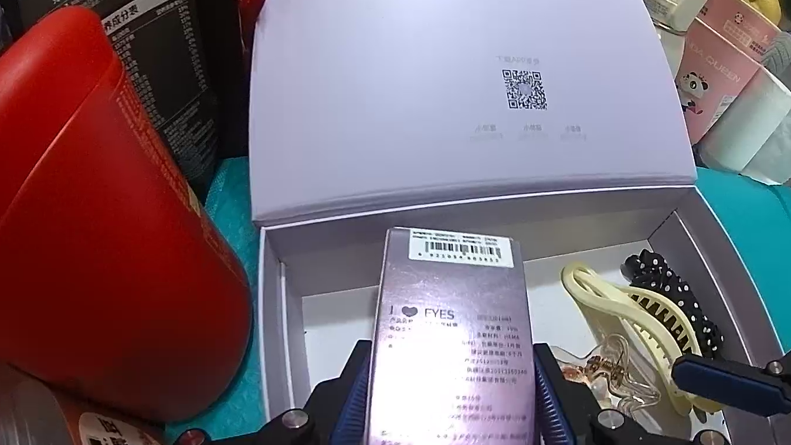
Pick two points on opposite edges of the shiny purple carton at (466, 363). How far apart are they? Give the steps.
Actual size ≈ 4.8 cm
Edges: (372, 359), (532, 366)
Apparent size = √((532 − 372)² + (366 − 359)²) = 160 px
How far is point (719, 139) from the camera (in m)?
0.282
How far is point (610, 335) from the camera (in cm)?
17.0
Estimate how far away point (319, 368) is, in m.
0.144
